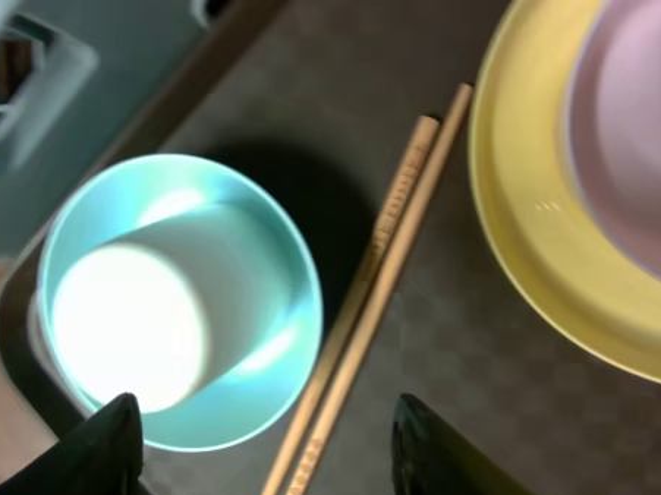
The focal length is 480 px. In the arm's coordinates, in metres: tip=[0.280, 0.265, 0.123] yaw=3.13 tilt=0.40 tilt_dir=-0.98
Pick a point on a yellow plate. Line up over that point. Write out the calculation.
Yellow plate: at (657, 330)
Where the gripper would land: (314, 333)
Error right in the picture ≈ 0.131 m
Error up in the picture ≈ 0.000 m
Picture right, in the arm's axes = (cos(yaw), sin(yaw)) = (cos(3.13), sin(3.13)) = (-1.000, 0.012)
Picture up, in the arm's axes = (-sin(yaw), cos(yaw)) = (-0.012, -1.000)
Move = error right · picture right + error up · picture up = 0.131 · (-1.000, 0.012) + 0.000 · (-0.012, -1.000) = (-0.131, 0.002) m
New position = tip + move = (0.280, 0.265) + (-0.131, 0.002) = (0.149, 0.267) m
Length of the move = √((-0.131)² + 0.002²) = 0.131 m
Lined up before the move (within 0.02 m)? 0.131 ≥ 0.02, so no
